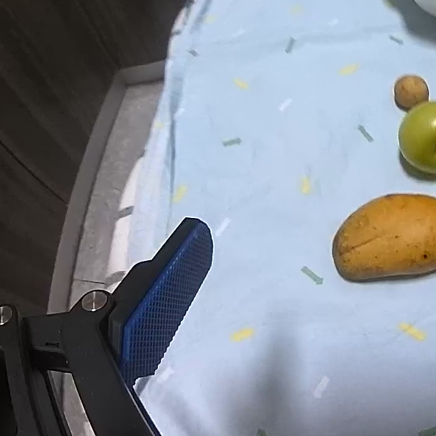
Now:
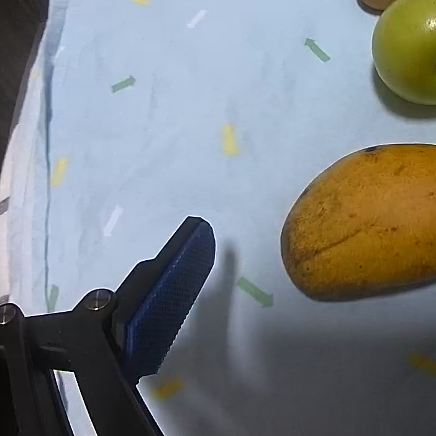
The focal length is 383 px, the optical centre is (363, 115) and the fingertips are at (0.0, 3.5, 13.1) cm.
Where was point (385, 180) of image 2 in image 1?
[394, 210]
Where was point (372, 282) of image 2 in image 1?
[382, 268]
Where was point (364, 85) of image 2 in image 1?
[394, 158]
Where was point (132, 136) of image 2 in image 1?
[239, 178]
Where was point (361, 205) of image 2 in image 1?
[379, 222]
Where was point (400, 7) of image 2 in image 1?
[415, 112]
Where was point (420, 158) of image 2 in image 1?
[415, 200]
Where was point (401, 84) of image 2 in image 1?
[413, 158]
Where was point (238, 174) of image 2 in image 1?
[310, 206]
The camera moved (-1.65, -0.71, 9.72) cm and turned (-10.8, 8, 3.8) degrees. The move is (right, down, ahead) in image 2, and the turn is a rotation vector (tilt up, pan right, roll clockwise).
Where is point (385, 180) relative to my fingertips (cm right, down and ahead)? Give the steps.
Match in image 1: (394, 210)
Lens distortion: too large to triangulate
Depth ~ 11.7 cm
Right of the camera = (x - centre x) * depth / focal length = (385 - 363) * 11.7 / 383 = 0.7 cm
Down from the camera = (y - centre y) * depth / focal length = (180 - 115) * 11.7 / 383 = 2.0 cm
Offset = (right, down, depth) - fingertips = (0.7, 2.0, 11.7) - (0.0, 3.5, 13.1) = (0.7, -1.5, -1.4) cm
Between the fingers? maybe
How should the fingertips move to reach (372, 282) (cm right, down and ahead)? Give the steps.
Match in image 1: (382, 268)
Lens distortion: significant, but it mostly cancels in the depth
Corrected for the turn = (382, 268) rotated by (10.8, -8, -3.8) degrees = (336, 190)
Parallax in y = 190 - 282 = -92 px
Pixels from centre = 190 - 115 = 75 px
Depth = (focal length * move down - pixels from centre * move ahead) / parallax = (383 * (-0.71) - 75 * 9.72) / (-92) = (-271.93 - 729) / (-92) = -1000.93 / (-92) = 10.9 cm
Right of the camera ~ 0.3 cm
Down from the camera ~ 5.1 cm
Offset = (right, down, depth) - fingertips = (0.3, 5.1, 10.9) - (0.0, 3.5, 13.1) = (0.3, 1.6, -2.2) cm
Between the fingers? maybe
